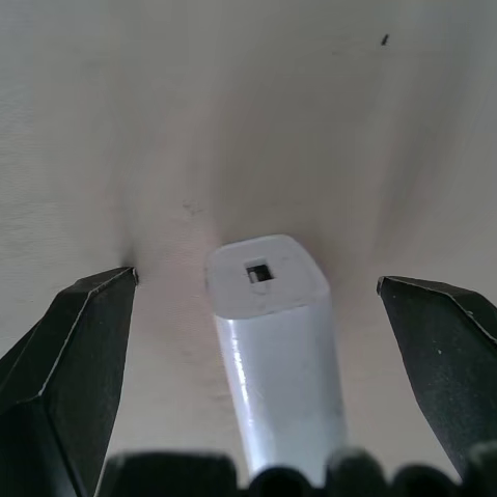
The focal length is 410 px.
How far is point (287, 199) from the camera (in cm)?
10.6
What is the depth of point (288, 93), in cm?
9.6
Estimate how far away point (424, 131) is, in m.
0.103
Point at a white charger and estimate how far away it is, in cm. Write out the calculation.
Location: (268, 290)
Endpoints: (227, 375), (335, 351)
Span in the image = sqrt((335 - 227)^2 + (375 - 351)^2) = 111 px
Actual span ≈ 2.2 cm
Distance = focal length * actual span / span in the image = 410 * 2.2 / 111 = 8.1 cm
